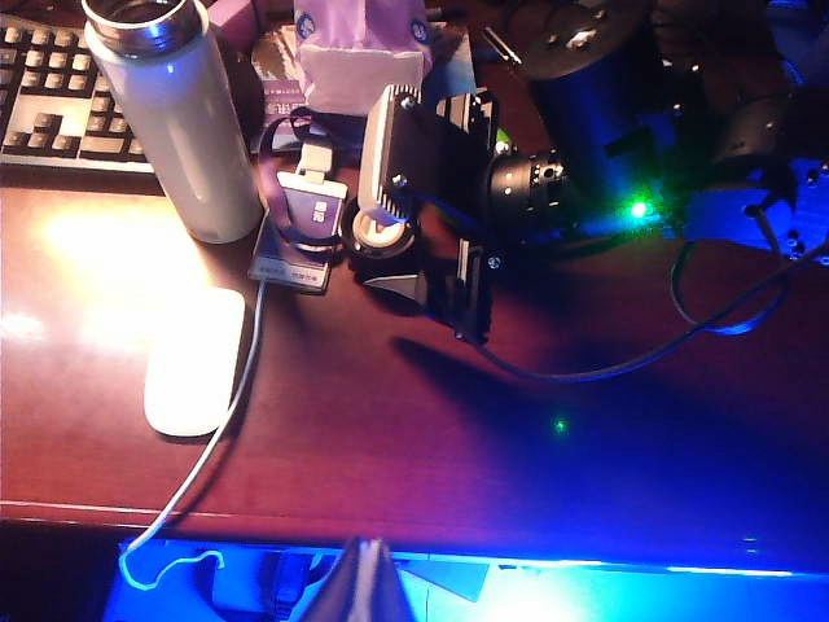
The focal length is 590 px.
The separation between the fingertips and the white mouse measures 358 mm.
